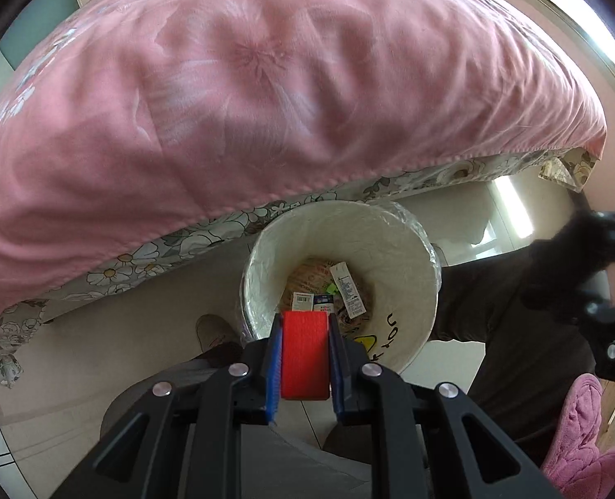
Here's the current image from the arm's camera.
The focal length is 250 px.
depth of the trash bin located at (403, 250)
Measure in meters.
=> Its depth is about 0.341 meters.
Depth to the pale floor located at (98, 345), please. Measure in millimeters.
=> It's roughly 503 millimeters from the lens.
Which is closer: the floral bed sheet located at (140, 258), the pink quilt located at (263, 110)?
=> Looks like the pink quilt.
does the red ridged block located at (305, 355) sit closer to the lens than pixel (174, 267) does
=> Yes
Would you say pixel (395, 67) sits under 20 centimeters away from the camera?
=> Yes
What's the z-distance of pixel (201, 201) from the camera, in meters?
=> 0.175 meters or so.
